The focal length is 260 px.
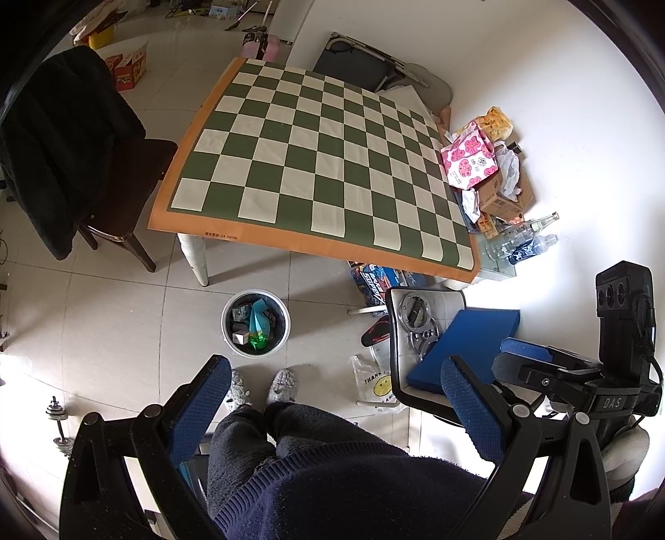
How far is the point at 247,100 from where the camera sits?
0.54 m

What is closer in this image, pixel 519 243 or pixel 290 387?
pixel 519 243

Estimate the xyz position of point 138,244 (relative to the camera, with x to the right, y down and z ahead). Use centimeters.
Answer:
(-73.9, -14.1, 74.3)

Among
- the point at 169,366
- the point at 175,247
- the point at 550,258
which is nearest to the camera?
the point at 550,258

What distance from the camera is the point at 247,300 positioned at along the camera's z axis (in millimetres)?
948

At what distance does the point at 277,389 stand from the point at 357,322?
21.64 inches

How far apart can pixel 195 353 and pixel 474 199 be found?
1.27m

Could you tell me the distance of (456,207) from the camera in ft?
2.54

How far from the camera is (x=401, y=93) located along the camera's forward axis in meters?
1.18

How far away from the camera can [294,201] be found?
20.32 inches

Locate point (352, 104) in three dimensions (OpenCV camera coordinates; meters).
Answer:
(0.060, -0.601, 0.708)

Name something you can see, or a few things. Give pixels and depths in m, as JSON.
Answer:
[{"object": "counter", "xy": [324, 166], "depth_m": 0.577}, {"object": "pink flowered bag", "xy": [470, 160], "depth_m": 0.702}, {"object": "teal packet", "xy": [259, 320], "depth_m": 0.912}, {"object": "white trash bin", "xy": [227, 332], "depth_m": 0.834}]

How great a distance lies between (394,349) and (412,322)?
0.13 metres

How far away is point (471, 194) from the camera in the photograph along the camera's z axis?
760 mm

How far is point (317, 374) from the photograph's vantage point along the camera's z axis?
1180 mm

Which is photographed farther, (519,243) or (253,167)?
(519,243)

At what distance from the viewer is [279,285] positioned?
4.009ft

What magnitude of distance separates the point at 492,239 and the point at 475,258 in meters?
0.14
